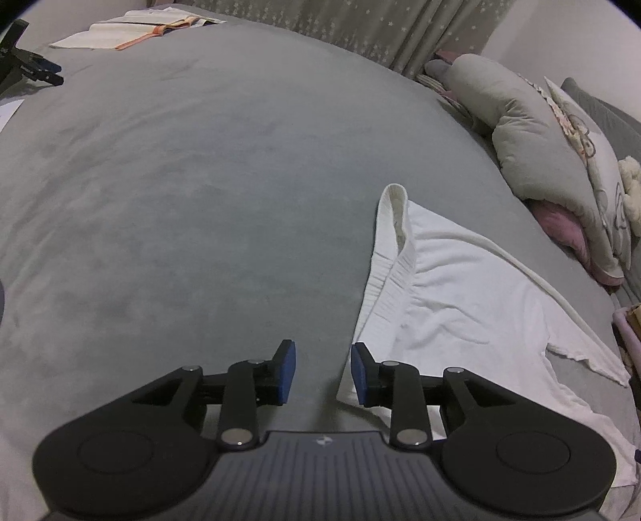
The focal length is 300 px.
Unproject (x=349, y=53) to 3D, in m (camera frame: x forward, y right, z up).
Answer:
(1.000, 0.110, 0.961)

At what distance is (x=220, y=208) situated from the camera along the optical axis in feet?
0.734

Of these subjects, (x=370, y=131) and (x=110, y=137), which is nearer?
(x=110, y=137)

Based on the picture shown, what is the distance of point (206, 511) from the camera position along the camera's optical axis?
3.7cm

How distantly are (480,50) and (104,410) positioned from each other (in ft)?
9.319

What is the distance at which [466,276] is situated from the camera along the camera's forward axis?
0.991ft

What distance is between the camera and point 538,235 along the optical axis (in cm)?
54.1

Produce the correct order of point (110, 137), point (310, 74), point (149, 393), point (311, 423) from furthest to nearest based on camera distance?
point (310, 74) > point (110, 137) > point (311, 423) > point (149, 393)

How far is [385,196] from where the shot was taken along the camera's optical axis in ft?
1.040

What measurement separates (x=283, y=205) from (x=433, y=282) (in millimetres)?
155

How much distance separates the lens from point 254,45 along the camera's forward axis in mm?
613

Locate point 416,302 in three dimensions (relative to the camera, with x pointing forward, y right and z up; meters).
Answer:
(0.242, 0.077, -0.019)

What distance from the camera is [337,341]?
0.195m

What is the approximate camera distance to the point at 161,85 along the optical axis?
1.057 feet

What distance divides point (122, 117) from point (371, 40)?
222.9 cm

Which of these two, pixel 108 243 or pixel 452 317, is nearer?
pixel 108 243

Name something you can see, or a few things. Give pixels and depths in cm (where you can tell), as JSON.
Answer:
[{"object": "star-patterned grey curtain", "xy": [380, 29], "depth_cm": 159.8}, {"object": "white ribbed-waist garment", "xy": [448, 304], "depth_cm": 25.9}, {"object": "open book", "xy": [132, 33]}]

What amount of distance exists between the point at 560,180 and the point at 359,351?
2.480ft
